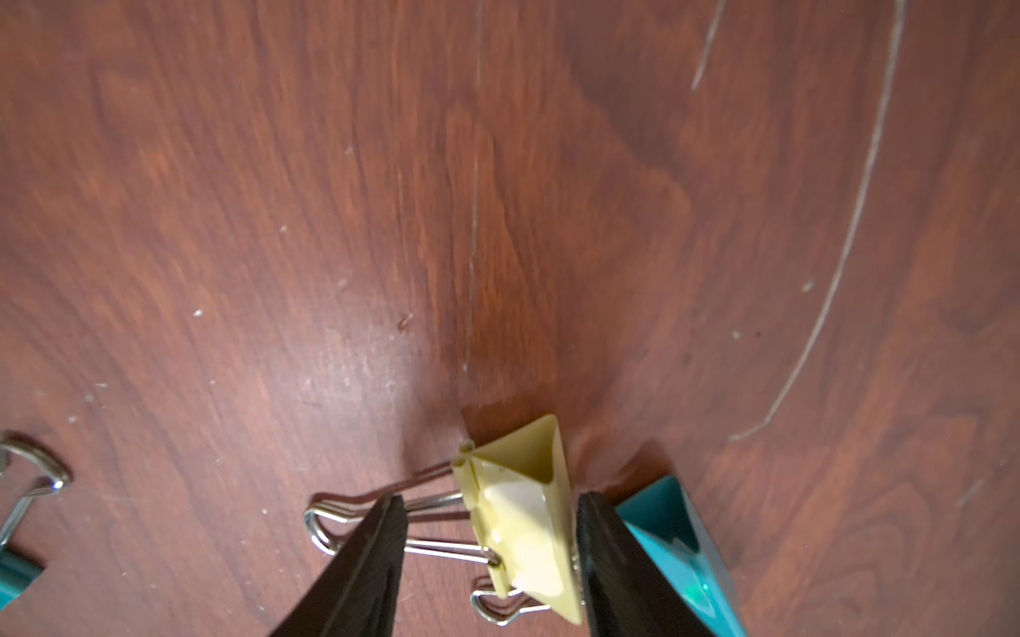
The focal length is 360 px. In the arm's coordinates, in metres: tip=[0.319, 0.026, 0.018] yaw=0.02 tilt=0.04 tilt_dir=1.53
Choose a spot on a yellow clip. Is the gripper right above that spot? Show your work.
Yellow clip: pixel (525, 524)
Spot straight below the gripper: (496, 517)
Offset right in the picture ~ 0.006 m
Offset up in the picture ~ 0.006 m
Picture right, in the arm's axes = (cos(yaw), sin(yaw)) = (cos(0.02), sin(0.02)) = (1.000, 0.020)
Picture up, in the arm's axes = (-sin(yaw), cos(yaw)) = (-0.020, 1.000)
Move = offset right * picture right + offset up * picture up = 0.006 * (1.000, 0.020) + 0.006 * (-0.020, 1.000) = (0.006, 0.006) m
Goal = tip + move = (0.319, 0.026) + (0.006, 0.006) = (0.325, 0.032) m
Distance to move = sqrt(0.006**2 + 0.006**2) = 0.008 m
Lined up (within 0.02 m)? 0.008 < 0.02, so yes
